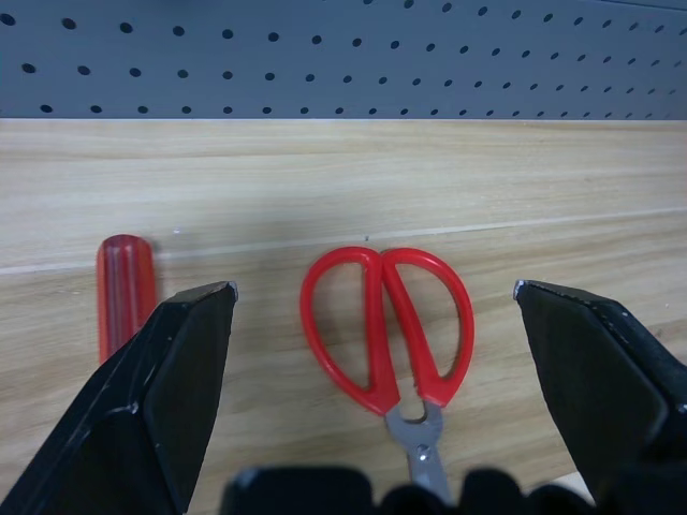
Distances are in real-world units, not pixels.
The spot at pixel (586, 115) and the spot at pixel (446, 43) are 16 centimetres apart.
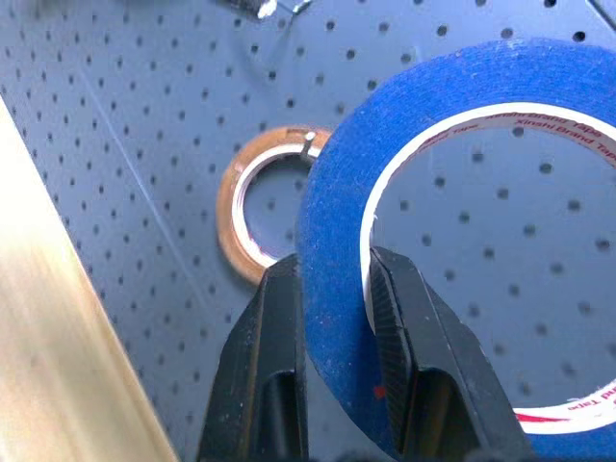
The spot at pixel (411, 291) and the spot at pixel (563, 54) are 7 centimetres apart.
